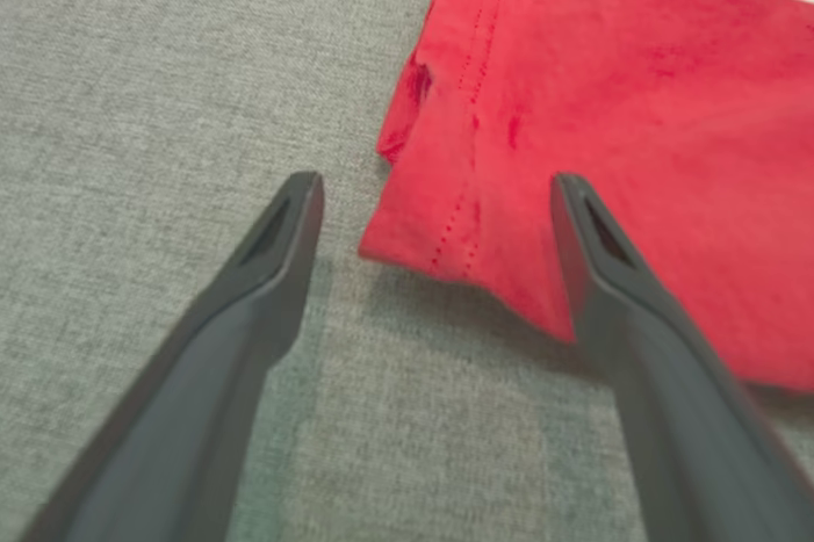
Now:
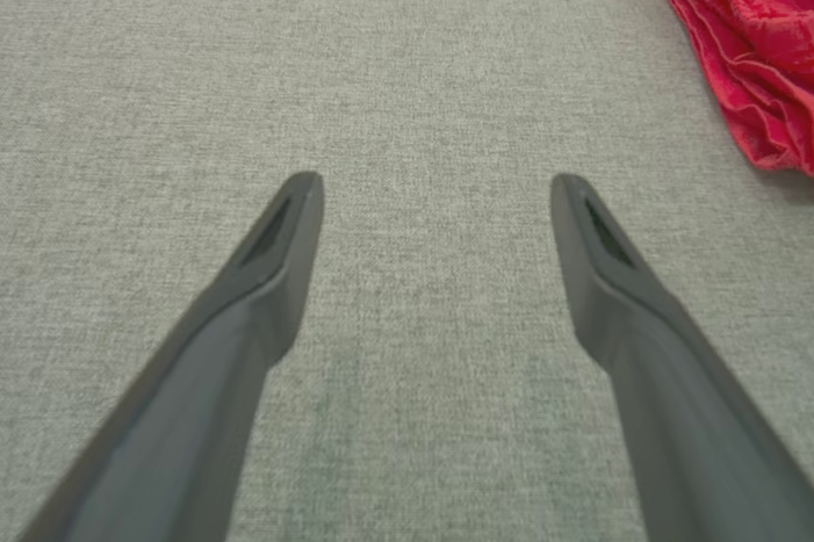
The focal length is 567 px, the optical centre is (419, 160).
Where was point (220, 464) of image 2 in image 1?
on the gripper
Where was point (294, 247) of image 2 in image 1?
on the gripper
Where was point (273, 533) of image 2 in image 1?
out of view
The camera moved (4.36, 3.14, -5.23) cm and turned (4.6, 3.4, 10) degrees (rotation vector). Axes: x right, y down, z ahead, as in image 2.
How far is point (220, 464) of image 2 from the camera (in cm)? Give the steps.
Same point in image 1: it moves with the camera, so can't triangulate
Depth ≈ 6.6 cm
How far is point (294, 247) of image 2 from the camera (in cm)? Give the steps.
Same point in image 1: it moves with the camera, so can't triangulate
Depth ≈ 8.5 cm
